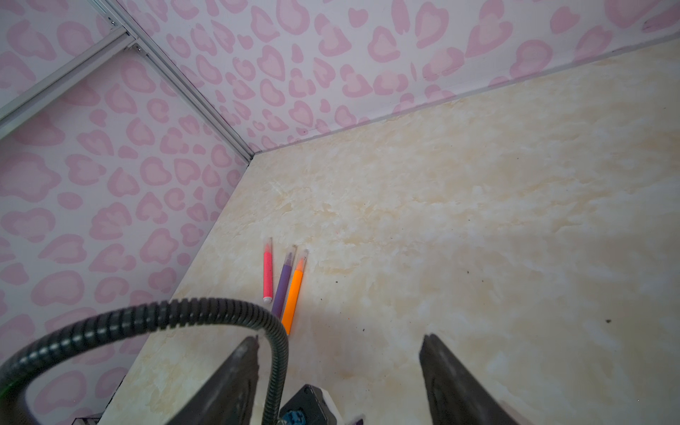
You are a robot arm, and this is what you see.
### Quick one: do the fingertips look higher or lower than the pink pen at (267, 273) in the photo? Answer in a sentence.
In the photo, the fingertips appear lower than the pink pen at (267, 273).

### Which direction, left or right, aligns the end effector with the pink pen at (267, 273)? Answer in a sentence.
Compared with the jaws, the pink pen at (267, 273) is off to the left.

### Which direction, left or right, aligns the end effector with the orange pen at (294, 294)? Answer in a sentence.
Compared with the jaws, the orange pen at (294, 294) is off to the left.

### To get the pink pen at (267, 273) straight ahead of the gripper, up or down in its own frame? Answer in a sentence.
In the tool frame, the vertical direction toward the pink pen at (267, 273) is down.

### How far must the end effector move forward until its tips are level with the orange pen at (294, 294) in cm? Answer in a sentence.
Along where the gripper points, the separation between its tips and the orange pen at (294, 294) is 22.9 centimeters.

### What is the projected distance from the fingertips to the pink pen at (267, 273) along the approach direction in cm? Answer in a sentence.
Counting only the direction the gripper points, the pink pen at (267, 273) is ahead of the jaw tips by 28.5 centimeters.

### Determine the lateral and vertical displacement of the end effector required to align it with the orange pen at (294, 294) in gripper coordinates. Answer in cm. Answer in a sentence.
In the tool frame, pointing the fingers straight at the orange pen at (294, 294) calls for a shift of 6.7 centimeters left and 19.7 centimeters down.

